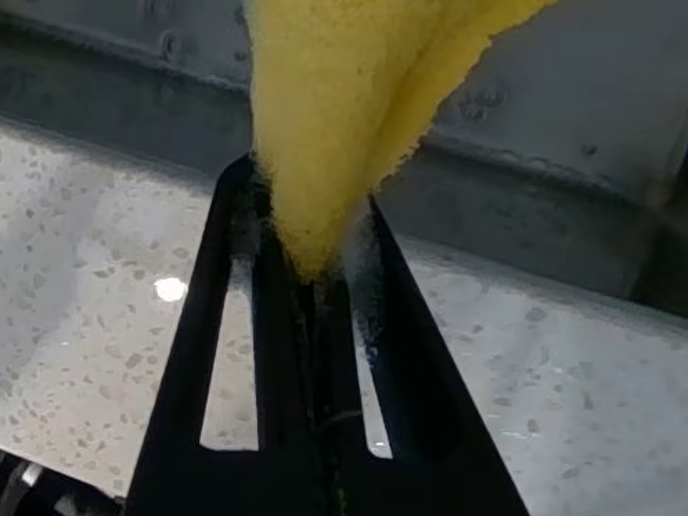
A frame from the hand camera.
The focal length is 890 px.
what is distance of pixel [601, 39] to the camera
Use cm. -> It's about 44.0 cm away.
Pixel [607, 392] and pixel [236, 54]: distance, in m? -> Approximately 0.285 m.
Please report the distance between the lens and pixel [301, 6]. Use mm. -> Roughly 94 mm from the viewpoint.
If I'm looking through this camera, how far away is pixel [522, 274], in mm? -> Around 254 mm.
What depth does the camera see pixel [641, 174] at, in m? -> 0.450 m or so.
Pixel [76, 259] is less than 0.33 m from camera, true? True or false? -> true
